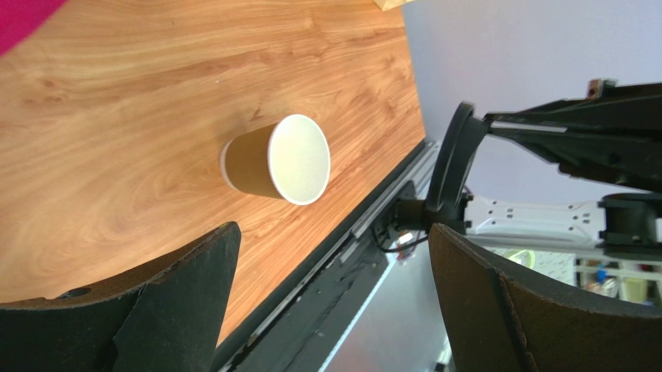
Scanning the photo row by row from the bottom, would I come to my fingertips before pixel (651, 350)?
No.
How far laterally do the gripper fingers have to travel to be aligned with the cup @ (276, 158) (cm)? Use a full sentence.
The side-to-side move that centers the gripper on the cup @ (276, 158) is 5.4 centimeters to the left.
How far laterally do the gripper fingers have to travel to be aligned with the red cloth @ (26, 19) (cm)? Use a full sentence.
The side-to-side move that centers the gripper on the red cloth @ (26, 19) is 20.6 centimeters to the left.
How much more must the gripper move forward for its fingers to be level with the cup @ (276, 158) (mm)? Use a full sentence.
Looking down the gripper's axis, the fingertips are behind the cup @ (276, 158) by 137 millimeters.
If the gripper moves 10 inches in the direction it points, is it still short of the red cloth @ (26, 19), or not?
no
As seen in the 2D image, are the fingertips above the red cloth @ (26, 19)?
No.
